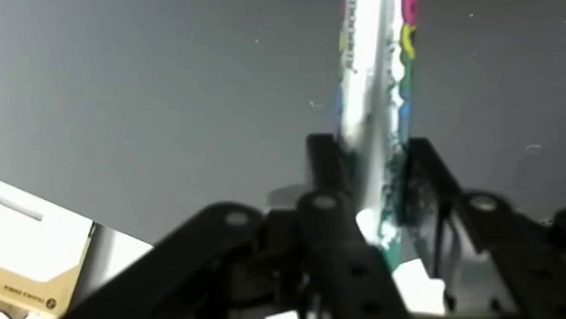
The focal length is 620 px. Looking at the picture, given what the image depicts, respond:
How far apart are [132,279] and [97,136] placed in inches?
14.54

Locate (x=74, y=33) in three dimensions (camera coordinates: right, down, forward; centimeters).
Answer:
(-12.5, -7.5, 35.8)

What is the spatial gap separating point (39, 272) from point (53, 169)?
132.7cm

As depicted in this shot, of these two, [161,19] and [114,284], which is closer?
[114,284]

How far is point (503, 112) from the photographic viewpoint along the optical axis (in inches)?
14.62

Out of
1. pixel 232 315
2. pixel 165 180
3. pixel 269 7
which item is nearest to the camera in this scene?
pixel 232 315

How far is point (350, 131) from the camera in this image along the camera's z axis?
15.7 cm

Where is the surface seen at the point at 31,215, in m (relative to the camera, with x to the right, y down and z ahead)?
(-0.659, 0.145, 1.609)

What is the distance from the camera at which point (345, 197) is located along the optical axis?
0.435 ft

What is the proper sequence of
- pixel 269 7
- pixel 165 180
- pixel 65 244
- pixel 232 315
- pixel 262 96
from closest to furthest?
pixel 232 315 → pixel 269 7 → pixel 262 96 → pixel 165 180 → pixel 65 244

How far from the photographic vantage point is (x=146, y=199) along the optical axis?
52.9cm

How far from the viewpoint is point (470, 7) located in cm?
30.4

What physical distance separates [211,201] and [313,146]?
36.5 cm

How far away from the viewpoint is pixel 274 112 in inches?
15.82

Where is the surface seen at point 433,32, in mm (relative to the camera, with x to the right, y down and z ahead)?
(79, -67, 321)

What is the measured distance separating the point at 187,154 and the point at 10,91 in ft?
0.430

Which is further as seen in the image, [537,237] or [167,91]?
[167,91]

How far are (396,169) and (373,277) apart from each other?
64 millimetres

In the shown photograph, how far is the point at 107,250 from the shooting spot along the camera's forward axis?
6.174 feet

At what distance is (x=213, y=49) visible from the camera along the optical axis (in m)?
0.355

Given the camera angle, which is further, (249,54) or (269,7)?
(249,54)

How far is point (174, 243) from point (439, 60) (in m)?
0.259

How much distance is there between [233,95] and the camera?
0.391 meters
